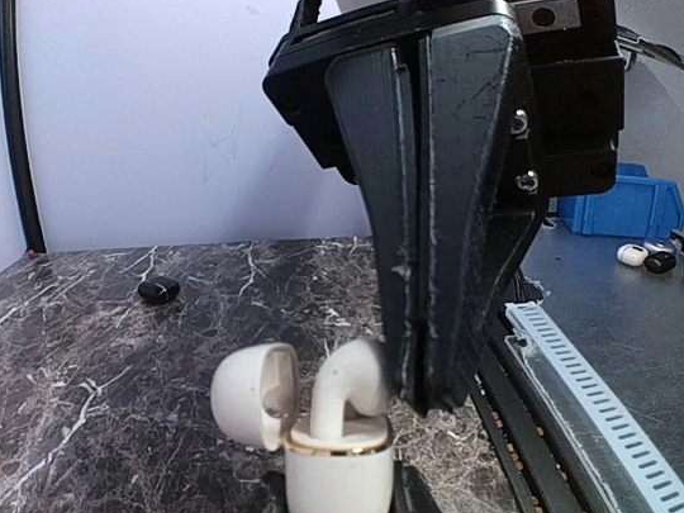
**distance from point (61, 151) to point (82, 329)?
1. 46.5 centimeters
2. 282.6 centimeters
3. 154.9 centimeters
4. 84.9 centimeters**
1.

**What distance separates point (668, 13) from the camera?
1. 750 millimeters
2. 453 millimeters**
1.

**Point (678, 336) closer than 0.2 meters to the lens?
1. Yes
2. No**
2.

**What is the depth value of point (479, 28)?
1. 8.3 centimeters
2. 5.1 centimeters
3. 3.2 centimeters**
1.

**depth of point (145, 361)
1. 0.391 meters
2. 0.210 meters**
1.

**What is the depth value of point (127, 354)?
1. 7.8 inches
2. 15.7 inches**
2.

